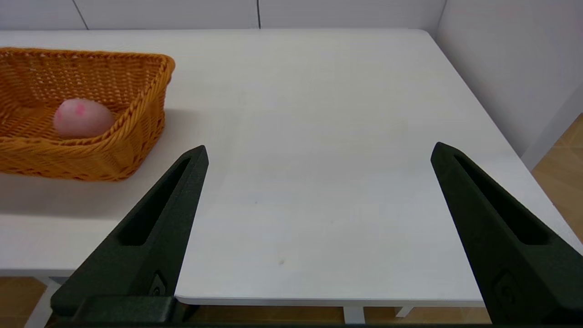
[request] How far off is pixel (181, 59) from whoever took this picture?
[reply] Approximately 54.1 cm.
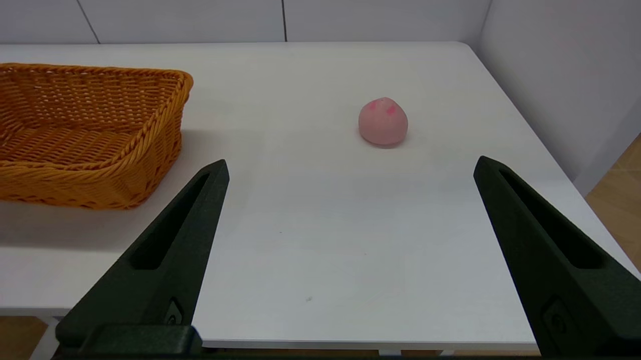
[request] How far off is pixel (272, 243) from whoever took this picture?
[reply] Approximately 29.6 cm.
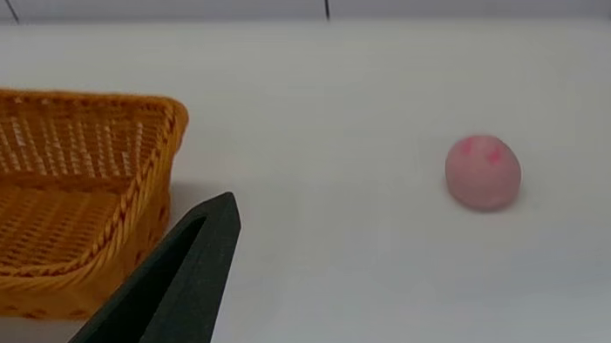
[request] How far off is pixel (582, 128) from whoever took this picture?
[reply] Approximately 49.7 cm.
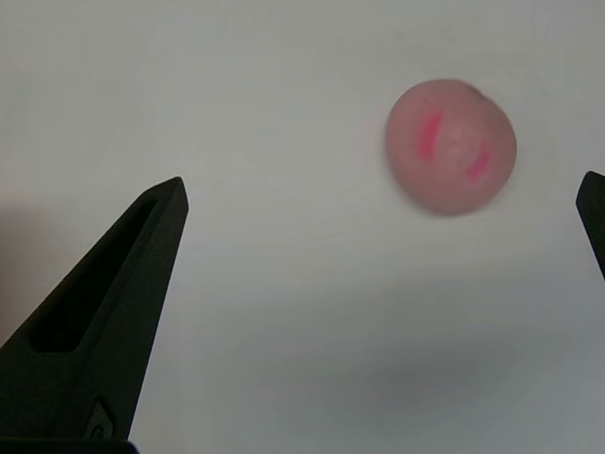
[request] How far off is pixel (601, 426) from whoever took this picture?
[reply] Approximately 26.2 cm.
